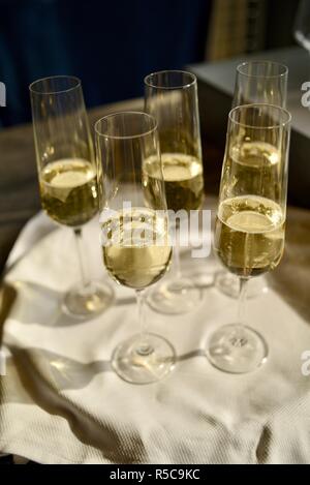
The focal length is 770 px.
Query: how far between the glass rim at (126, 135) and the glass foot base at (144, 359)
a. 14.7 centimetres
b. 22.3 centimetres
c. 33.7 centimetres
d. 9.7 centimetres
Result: b
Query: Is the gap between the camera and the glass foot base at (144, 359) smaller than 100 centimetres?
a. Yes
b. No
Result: a
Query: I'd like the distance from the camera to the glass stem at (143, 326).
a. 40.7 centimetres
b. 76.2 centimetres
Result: b
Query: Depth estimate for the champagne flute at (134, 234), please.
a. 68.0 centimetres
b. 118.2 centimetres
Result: a
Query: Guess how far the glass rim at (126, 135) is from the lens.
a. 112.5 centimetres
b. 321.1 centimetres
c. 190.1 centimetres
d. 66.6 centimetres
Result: d
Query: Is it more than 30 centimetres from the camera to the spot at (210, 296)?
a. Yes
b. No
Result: a
